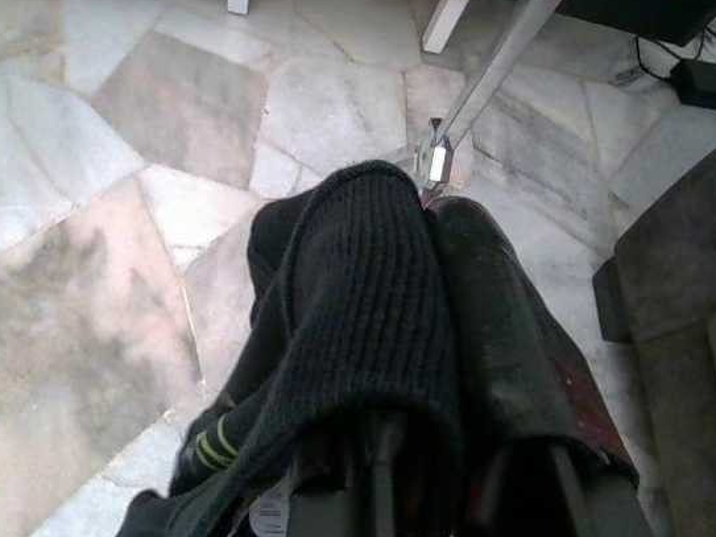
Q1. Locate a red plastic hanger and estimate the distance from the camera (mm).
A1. I can't find the red plastic hanger in this picture.

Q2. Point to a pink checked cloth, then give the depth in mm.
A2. I can't see the pink checked cloth here.

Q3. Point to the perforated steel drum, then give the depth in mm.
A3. The camera can't see the perforated steel drum from here.

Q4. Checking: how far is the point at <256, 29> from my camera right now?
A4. Around 999mm.

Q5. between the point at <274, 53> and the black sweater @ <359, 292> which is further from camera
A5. The point at <274, 53> is deeper.

